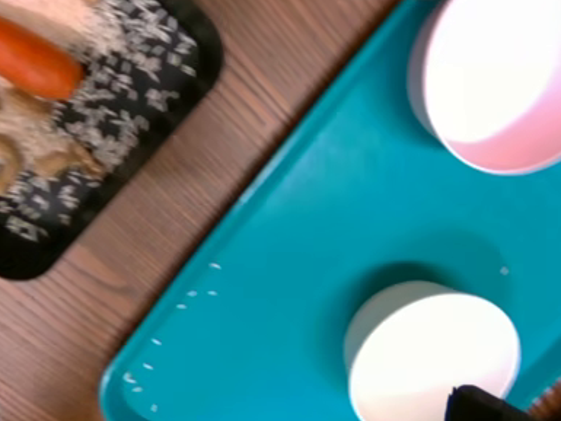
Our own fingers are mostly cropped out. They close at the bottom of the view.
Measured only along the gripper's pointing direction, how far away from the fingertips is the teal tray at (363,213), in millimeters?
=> ~228 mm
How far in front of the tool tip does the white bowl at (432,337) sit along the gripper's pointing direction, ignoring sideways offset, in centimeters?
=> ~20 cm
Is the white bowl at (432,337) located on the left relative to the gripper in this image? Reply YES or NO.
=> NO
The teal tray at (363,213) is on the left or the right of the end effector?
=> right
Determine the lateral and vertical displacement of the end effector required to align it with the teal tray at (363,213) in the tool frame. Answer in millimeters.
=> right by 98 mm; down by 57 mm
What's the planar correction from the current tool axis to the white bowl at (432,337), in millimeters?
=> right by 151 mm; down by 142 mm
